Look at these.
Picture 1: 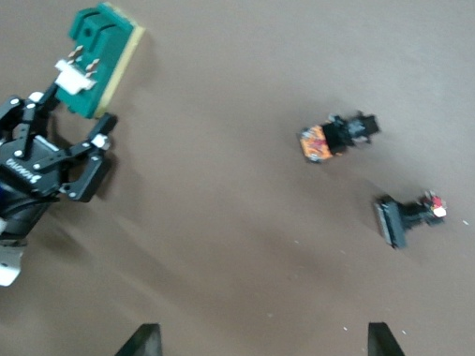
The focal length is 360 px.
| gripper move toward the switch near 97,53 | 18.3 cm left / 19.1 cm up / 23.3 cm forward |
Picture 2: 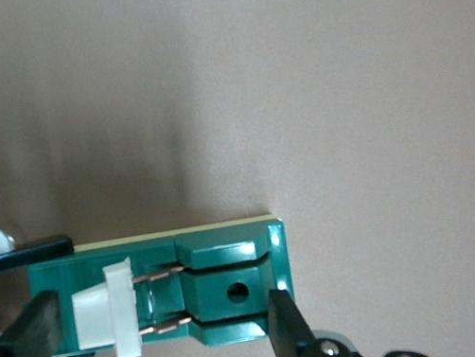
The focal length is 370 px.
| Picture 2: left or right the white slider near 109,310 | left |
